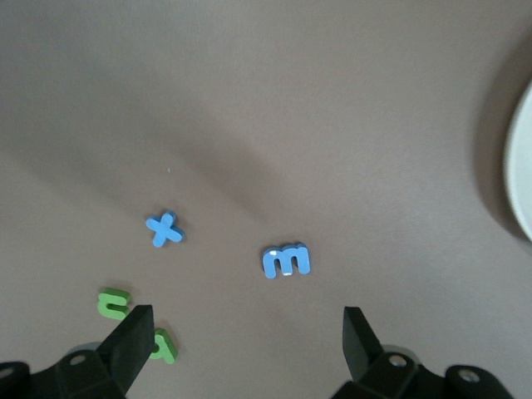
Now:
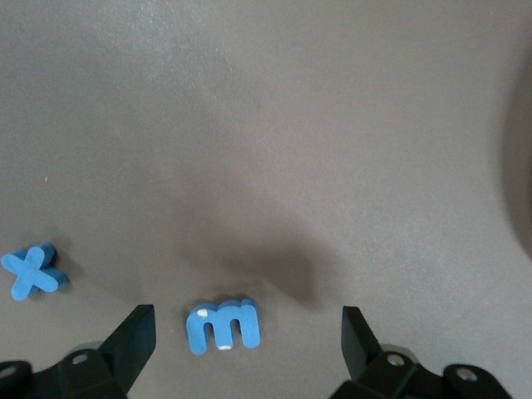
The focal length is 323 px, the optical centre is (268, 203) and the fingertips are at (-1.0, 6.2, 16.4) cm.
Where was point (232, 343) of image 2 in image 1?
[292, 271]
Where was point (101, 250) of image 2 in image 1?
[205, 215]
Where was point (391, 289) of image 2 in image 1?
[396, 236]
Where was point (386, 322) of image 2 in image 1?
[391, 257]
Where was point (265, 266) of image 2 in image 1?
[312, 222]
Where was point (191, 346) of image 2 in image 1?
[266, 273]
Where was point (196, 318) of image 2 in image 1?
[269, 256]
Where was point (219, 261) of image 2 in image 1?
[282, 220]
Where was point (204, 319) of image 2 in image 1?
[274, 257]
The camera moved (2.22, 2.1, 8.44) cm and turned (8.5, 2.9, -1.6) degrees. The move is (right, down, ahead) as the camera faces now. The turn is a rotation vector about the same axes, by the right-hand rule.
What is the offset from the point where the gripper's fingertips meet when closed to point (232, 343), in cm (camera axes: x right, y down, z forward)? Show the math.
In image 1: (292, 271)
Lens distortion: small
Without the rotation = (292, 271) rotated by (-8.5, -2.9, 1.6) degrees = (274, 323)
Disparity in x = 274 - 232 = 42 px
Pixels from centre = 274 - 268 = 6 px
Depth = (focal length * move right - pixels from centre * move ahead) / disparity = (323 * 2.22 - 6 * 8.44) / 42 = (717.06 - 50.64) / 42 = 666.42 / 42 = 15.9 cm
Right of the camera = (x - centre x) * depth / focal length = (232 - 268) * 15.9 / 323 = -1.8 cm
Down from the camera = (y - centre y) * depth / focal length = (343 - 203) * 15.9 / 323 = 6.9 cm
Offset = (right, down, depth) - fingertips = (-1.8, 6.9, 15.9) - (-1.0, 6.2, 16.4) = (-0.8, 0.7, -0.5) cm
Between the fingers? yes
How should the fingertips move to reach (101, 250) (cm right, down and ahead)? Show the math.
In image 1: (205, 215)
Lens distortion: small
Without the rotation = (205, 215) rotated by (-8.5, -2.9, 1.6) degrees = (186, 262)
Disparity in x = 186 - 101 = 85 px
Pixels from centre = 186 - 268 = -82 px
Depth = (focal length * move right - pixels from centre * move ahead) / disparity = (323 * 2.22 - (-82) * 8.44) / 85 = (717.06 - (-692.08)) / 85 = 1409.14 / 85 = 16.6 cm
Right of the camera = (x - centre x) * depth / focal length = (101 - 268) * 16.6 / 323 = -8.6 cm
Down from the camera = (y - centre y) * depth / focal length = (250 - 203) * 16.6 / 323 = 2.4 cm
Offset = (right, down, depth) - fingertips = (-8.6, 2.4, 16.6) - (-1.0, 6.2, 16.4) = (-7.6, -3.8, 0.2) cm
Between the fingers? no
